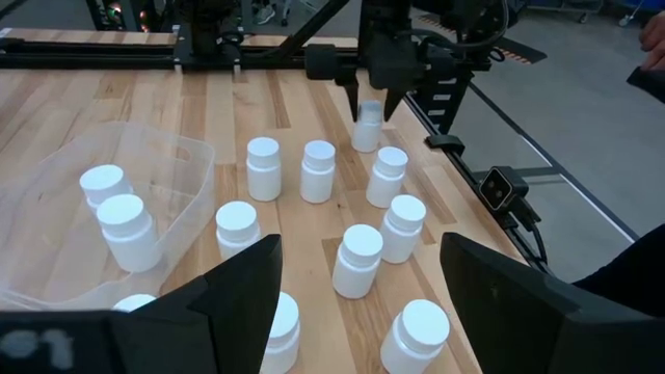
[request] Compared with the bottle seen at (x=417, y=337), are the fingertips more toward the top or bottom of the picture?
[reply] top
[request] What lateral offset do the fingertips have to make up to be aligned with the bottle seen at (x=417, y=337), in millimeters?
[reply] 48 to the right
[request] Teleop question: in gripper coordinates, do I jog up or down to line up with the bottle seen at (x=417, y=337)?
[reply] down
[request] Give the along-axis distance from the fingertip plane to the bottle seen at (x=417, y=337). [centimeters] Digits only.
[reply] 9
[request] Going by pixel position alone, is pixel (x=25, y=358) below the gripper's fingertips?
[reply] yes
